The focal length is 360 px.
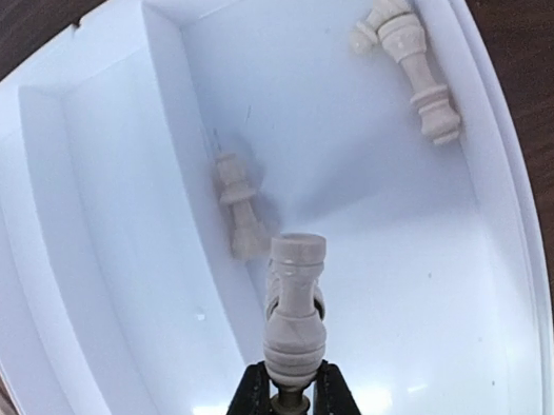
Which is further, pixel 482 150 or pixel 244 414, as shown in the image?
pixel 482 150

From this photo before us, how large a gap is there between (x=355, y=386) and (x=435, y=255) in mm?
67

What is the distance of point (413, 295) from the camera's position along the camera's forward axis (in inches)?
5.29

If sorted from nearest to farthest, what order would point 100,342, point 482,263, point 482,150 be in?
point 482,150
point 482,263
point 100,342

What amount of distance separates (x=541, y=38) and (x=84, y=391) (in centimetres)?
31.2

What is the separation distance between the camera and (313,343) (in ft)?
0.266

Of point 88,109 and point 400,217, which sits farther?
point 88,109

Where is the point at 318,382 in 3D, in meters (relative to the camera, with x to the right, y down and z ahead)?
(0.010, 0.042, 0.079)

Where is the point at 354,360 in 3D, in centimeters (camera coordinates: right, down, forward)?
(3.3, 6.6, 14.2)

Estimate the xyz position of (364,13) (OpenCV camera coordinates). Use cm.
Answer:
(3.6, -7.9, 12.7)

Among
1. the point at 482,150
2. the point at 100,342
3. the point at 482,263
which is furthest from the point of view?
the point at 100,342

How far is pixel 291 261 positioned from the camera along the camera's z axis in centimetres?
8.0

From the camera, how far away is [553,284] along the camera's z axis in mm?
123

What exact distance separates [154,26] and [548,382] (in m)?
0.198

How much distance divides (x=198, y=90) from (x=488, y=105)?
11.4 cm

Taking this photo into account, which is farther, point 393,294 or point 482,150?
point 393,294

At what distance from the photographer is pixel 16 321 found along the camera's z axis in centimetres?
17.5

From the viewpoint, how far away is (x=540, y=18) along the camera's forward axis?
11.3 centimetres

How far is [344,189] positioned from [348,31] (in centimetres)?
6.4

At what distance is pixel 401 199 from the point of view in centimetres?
13.2

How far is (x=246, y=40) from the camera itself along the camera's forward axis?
0.458 feet

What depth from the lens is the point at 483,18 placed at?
12.0 cm

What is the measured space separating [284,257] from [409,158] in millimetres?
76
